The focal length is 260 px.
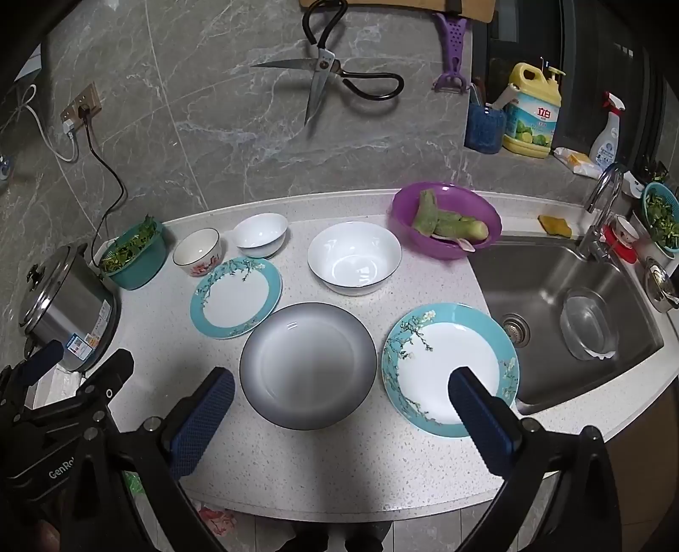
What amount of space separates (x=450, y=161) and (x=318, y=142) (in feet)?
0.86

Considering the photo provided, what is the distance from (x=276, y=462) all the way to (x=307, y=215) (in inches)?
18.24

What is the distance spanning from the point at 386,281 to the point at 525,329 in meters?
0.32

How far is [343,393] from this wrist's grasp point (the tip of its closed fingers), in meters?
0.22

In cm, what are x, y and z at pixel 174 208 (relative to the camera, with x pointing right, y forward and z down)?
(-38.8, 50.9, -20.1)

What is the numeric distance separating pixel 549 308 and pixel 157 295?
0.87 m

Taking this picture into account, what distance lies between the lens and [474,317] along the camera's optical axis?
0.36 meters

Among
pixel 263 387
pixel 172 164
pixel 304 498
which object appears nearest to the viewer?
pixel 304 498

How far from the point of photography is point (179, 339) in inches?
15.95

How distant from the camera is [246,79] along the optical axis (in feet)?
1.01

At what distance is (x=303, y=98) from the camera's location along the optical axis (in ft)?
1.15

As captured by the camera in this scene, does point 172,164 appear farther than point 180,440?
Yes

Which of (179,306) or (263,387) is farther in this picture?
(179,306)

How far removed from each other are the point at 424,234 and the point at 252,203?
35.7 centimetres

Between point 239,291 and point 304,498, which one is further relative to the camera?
point 239,291

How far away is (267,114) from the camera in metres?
0.37

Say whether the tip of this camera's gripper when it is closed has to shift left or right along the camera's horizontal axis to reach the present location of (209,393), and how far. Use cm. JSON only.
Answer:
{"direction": "left", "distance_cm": 5.1}

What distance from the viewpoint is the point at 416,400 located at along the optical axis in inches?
12.13

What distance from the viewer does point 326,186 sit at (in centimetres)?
50.1

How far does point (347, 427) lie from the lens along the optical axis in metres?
0.30

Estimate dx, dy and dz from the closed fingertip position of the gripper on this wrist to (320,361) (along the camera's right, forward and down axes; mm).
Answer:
(-28, 232, 57)

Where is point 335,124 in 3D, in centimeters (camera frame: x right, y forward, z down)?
(-0.8, 39.5, -29.8)

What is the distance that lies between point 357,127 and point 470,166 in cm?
24.9

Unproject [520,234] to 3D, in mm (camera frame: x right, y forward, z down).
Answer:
(413, 489, -137)

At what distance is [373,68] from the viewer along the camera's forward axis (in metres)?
0.32

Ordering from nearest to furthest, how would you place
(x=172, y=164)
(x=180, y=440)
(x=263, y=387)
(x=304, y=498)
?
(x=180, y=440) < (x=304, y=498) < (x=263, y=387) < (x=172, y=164)

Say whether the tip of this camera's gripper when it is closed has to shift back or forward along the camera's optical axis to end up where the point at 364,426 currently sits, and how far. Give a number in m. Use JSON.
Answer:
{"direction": "forward", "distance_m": 0.170}
